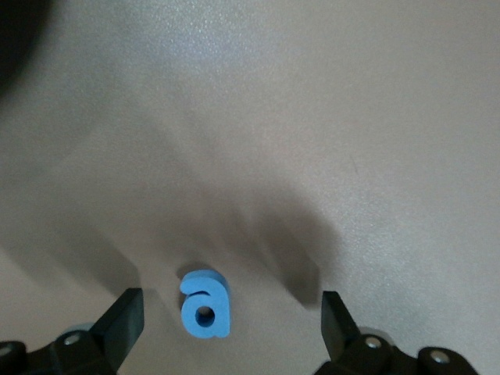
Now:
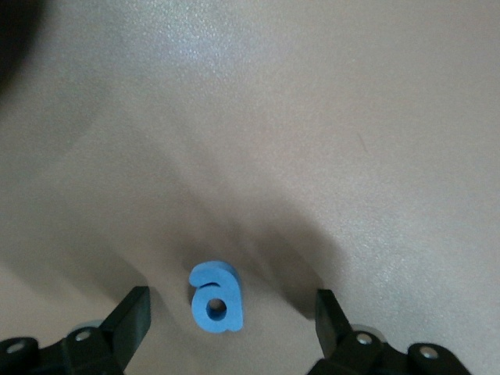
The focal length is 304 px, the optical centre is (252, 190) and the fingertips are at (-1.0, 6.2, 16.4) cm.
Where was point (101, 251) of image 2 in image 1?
[100, 244]
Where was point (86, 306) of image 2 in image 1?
[83, 297]
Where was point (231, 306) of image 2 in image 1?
[219, 313]
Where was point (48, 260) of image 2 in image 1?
[47, 251]
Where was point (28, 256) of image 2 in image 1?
[28, 247]
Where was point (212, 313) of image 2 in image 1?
[201, 319]
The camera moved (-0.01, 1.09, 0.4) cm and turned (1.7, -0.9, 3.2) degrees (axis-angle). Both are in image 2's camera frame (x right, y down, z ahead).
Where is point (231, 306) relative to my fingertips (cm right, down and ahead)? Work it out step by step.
In image 1: (219, 313)
Lens distortion: small
Corrected for the turn = (219, 313) rotated by (-1.7, 0.9, -3.2) degrees = (231, 325)
Disparity in y = 325 − 306 = 19 px
Pixels from centre = 325 − 190 = 135 px
Depth = (focal length × move down − pixels from centre × move ahead) / disparity = (304 × 1.09 − 135 × 0.4) / 19 = (331.36 − 54) / 19 = 277.36 / 19 = 14.6 cm
Right of the camera = (x − centre x) × depth / focal length = (231 − 252) × 14.6 / 304 = -1.0 cm
Down from the camera = (y − centre y) × depth / focal length = (306 − 190) × 14.6 / 304 = 5.6 cm
Offset = (right, down, depth) − fingertips = (-1.0, 5.6, 14.6) − (-1.0, 6.2, 16.4) = (0.0, -0.6, -1.8) cm
Between the fingers? yes
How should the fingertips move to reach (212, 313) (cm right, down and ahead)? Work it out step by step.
In image 1: (201, 319)
Lens distortion: small
Corrected for the turn = (201, 319) rotated by (-1.7, 0.9, -3.2) degrees = (213, 332)
Disparity in y = 332 − 313 = 19 px
Pixels from centre = 332 − 190 = 142 px
Depth = (focal length × move down − pixels from centre × move ahead) / disparity = (304 × 1.09 − 142 × 0.4) / 19 = (331.36 − 56.8) / 19 = 274.56 / 19 = 14.5 cm
Right of the camera = (x − centre x) × depth / focal length = (212 − 252) × 14.5 / 304 = -1.9 cm
Down from the camera = (y − centre y) × depth / focal length = (313 − 190) × 14.5 / 304 = 5.9 cm
Offset = (right, down, depth) − fingertips = (-1.9, 5.9, 14.5) − (-1.0, 6.2, 16.4) = (-0.9, -0.3, -1.9) cm
Between the fingers? yes
